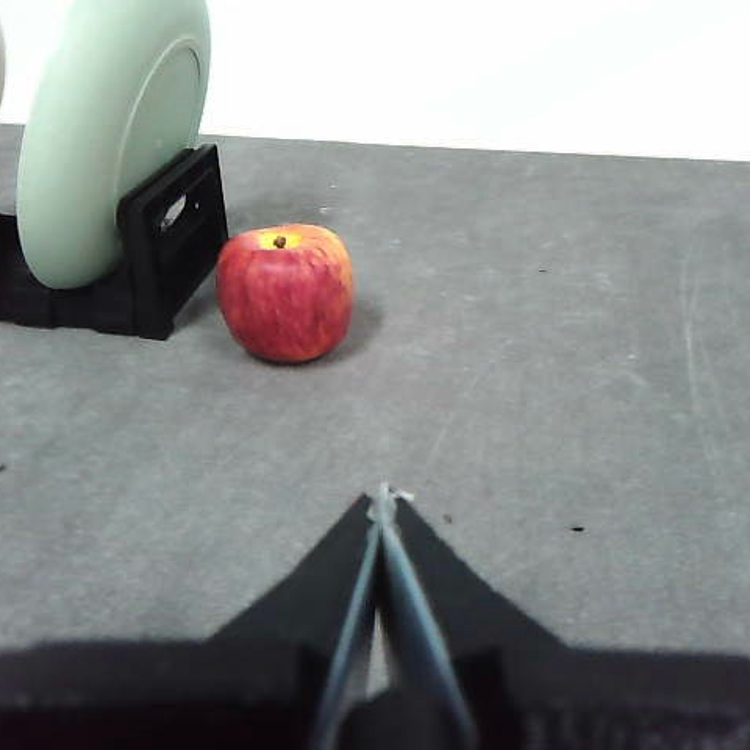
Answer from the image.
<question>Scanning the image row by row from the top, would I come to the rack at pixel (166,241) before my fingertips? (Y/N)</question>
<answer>Y</answer>
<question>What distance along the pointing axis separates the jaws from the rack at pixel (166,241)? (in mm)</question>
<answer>282 mm</answer>
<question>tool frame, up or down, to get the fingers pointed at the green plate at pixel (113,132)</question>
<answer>up</answer>
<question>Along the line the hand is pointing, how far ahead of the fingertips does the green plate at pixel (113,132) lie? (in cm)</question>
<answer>23.6 cm</answer>
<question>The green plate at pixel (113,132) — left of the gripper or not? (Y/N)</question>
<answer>Y</answer>
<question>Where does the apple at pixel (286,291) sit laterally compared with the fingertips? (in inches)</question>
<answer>2.0 in to the left</answer>
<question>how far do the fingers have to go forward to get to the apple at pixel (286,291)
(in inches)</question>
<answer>8.7 in</answer>
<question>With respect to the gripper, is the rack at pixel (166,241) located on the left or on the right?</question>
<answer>left</answer>
